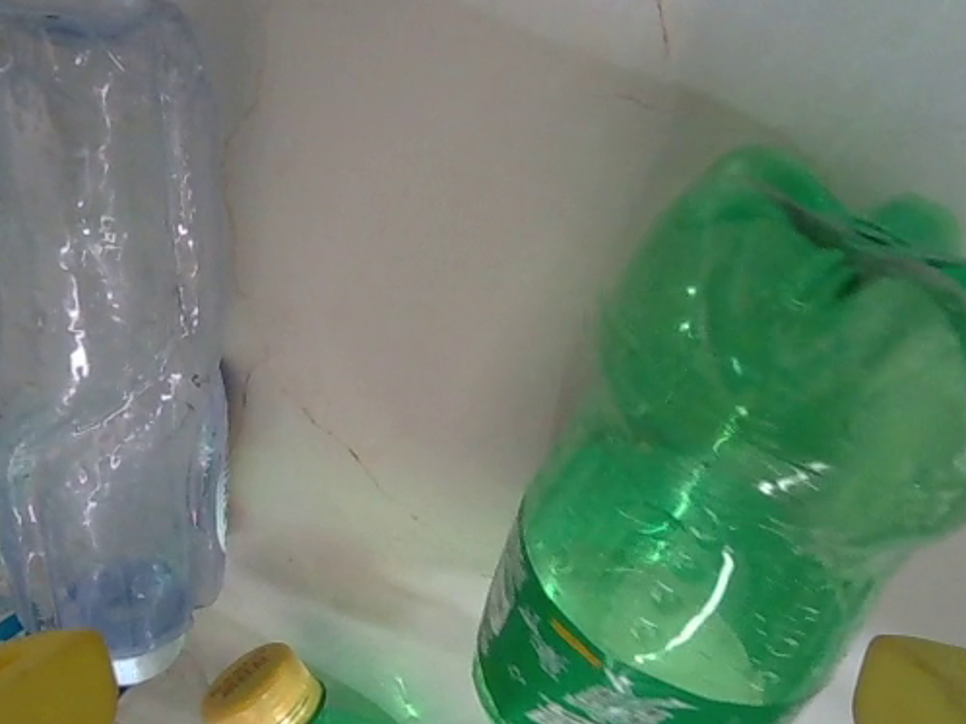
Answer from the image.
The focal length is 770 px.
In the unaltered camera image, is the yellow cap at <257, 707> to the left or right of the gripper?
Left.

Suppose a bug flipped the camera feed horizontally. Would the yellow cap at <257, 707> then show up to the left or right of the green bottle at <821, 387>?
Right.

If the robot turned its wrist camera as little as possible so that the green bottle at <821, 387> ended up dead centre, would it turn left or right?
Right.

